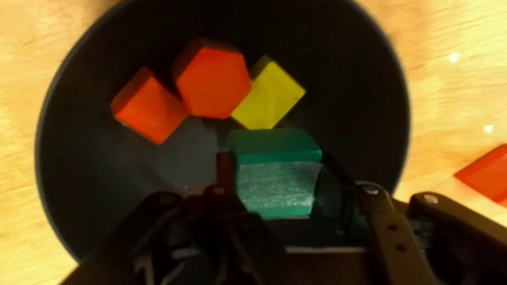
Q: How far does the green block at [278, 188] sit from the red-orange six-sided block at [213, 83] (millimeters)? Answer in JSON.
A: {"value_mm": 60}
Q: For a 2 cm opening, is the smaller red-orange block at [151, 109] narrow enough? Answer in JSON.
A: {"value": false}
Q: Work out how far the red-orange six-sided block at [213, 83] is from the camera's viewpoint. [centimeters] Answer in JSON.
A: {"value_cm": 16.4}
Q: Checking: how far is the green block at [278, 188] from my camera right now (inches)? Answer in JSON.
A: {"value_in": 6.3}
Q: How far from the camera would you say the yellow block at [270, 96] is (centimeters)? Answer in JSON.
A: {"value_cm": 18.3}
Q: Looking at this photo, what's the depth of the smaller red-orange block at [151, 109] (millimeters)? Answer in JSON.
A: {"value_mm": 169}
